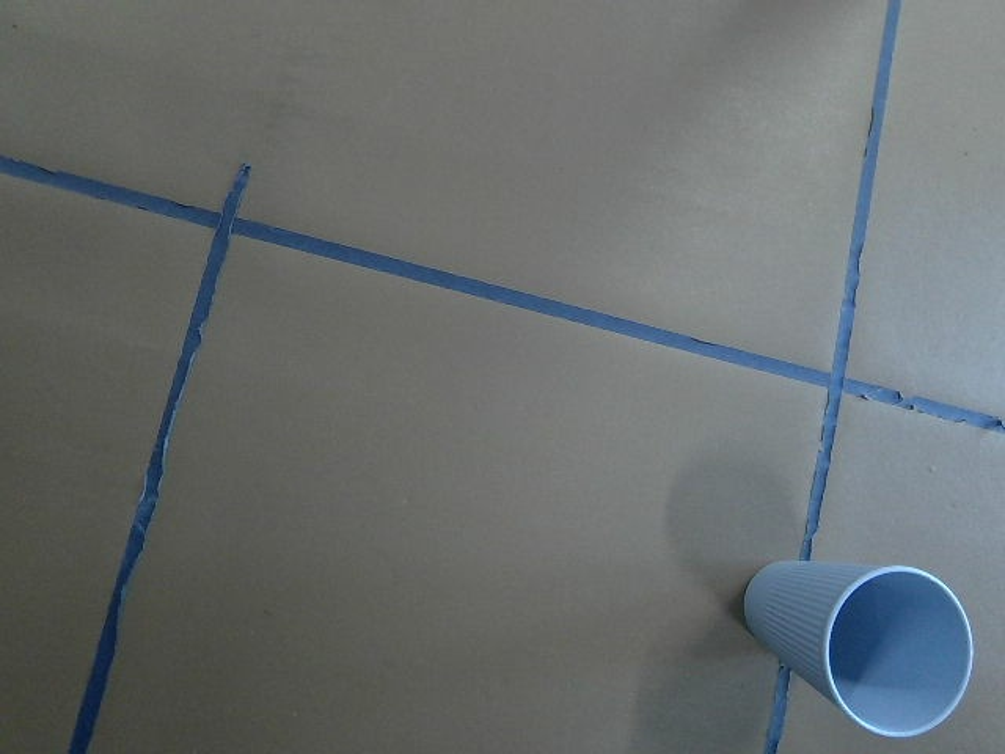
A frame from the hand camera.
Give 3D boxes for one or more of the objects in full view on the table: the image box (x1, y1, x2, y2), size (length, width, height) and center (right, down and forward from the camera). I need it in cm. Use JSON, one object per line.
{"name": "light blue plastic cup", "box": [744, 561, 974, 737], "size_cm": [8.3, 8.1, 10.4], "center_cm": [19.2, 14.2, 41.4]}

